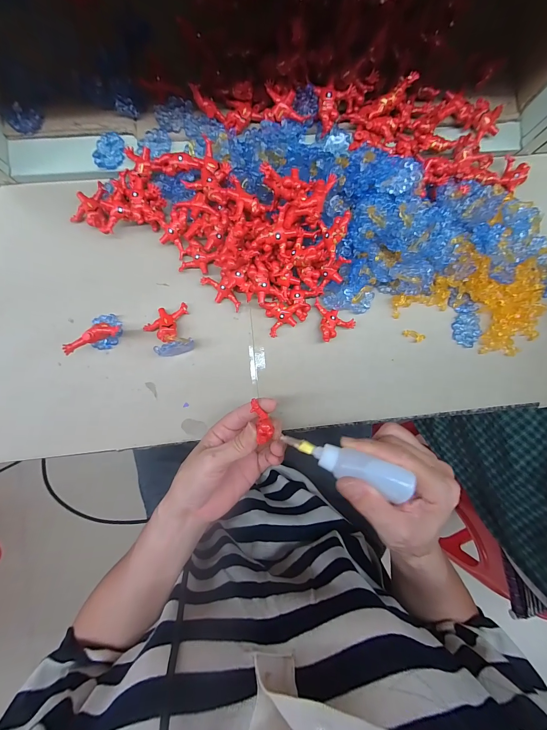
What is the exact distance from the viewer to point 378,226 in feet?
0.907

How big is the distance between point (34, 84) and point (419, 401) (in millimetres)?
512

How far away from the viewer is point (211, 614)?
0.240m

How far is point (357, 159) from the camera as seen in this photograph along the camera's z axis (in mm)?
278

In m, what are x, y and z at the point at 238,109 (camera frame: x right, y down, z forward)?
(-0.036, -0.259, 0.297)

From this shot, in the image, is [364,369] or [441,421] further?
[441,421]

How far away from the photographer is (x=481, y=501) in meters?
0.516

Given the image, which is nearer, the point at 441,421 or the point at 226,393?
the point at 226,393

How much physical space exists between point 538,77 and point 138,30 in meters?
0.409

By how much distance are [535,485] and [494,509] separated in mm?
101

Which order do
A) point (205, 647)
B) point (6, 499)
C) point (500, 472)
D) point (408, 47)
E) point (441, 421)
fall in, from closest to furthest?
1. point (205, 647)
2. point (408, 47)
3. point (500, 472)
4. point (441, 421)
5. point (6, 499)

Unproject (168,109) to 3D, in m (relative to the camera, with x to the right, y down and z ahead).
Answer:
(-0.109, -0.264, 0.303)

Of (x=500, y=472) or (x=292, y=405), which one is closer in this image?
(x=292, y=405)

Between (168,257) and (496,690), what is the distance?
18.45 inches

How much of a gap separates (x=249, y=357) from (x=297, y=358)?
5.2cm

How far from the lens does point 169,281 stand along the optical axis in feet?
1.049

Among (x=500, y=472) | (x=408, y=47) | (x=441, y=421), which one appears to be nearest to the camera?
(x=408, y=47)

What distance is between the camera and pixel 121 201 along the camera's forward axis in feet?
0.967

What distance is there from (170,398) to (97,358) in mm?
89

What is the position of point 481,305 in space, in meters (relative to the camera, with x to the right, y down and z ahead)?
(0.232, -0.066, 0.327)

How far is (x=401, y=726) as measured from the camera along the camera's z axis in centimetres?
17.4

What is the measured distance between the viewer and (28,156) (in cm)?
30.8

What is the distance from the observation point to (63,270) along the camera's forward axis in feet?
1.052
